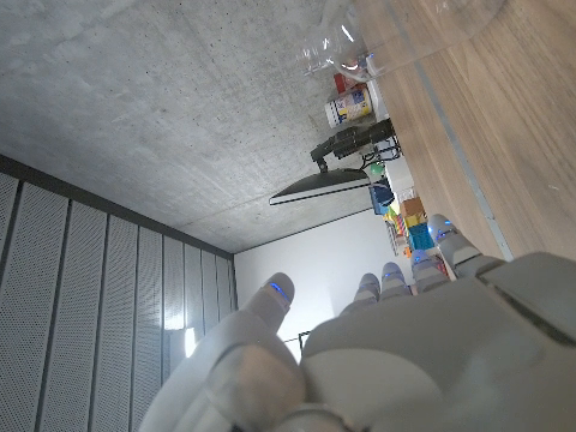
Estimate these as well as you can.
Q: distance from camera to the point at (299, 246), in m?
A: 2.577 m
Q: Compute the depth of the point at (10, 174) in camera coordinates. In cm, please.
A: 136.5 cm
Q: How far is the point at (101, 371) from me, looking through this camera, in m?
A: 1.407 m
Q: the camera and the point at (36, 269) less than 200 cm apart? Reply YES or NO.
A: YES
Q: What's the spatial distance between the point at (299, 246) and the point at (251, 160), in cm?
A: 116.7 cm
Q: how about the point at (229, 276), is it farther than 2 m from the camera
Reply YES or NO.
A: YES
